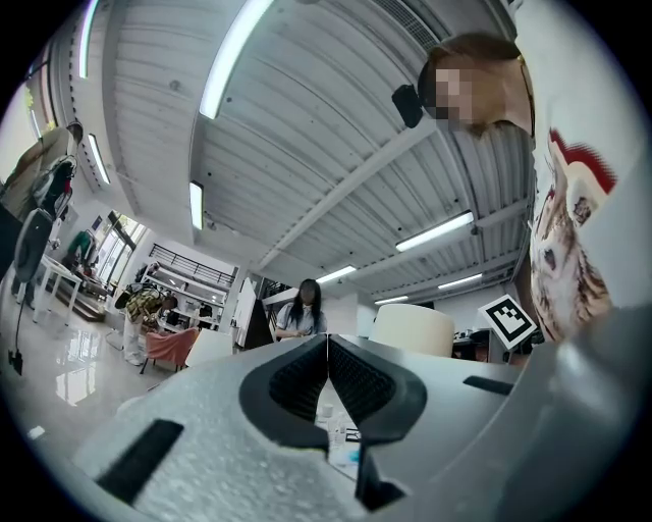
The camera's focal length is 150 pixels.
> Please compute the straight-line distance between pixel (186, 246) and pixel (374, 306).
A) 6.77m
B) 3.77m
A
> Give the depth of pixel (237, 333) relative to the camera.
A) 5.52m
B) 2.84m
A
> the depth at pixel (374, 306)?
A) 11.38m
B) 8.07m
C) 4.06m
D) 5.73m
D
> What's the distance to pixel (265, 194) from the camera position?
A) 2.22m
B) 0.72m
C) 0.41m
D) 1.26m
A
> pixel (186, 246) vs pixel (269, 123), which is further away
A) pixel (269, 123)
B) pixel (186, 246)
B
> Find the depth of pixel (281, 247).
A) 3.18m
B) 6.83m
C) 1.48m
A
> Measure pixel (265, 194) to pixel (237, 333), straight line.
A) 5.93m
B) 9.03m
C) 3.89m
A
